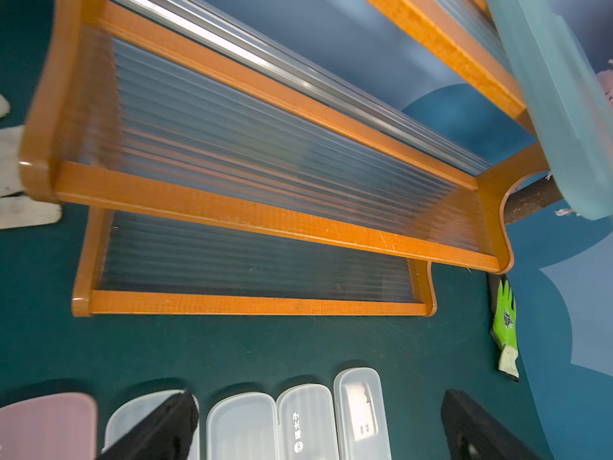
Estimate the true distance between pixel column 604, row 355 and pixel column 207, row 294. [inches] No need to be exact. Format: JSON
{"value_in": 31}
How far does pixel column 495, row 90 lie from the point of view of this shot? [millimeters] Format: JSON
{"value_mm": 142}
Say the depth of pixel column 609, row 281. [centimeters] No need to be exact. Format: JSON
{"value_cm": 50}
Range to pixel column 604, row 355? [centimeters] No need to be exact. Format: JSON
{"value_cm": 49}
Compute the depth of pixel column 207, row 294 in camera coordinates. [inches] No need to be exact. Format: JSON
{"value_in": 11}
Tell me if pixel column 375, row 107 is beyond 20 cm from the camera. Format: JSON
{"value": true}
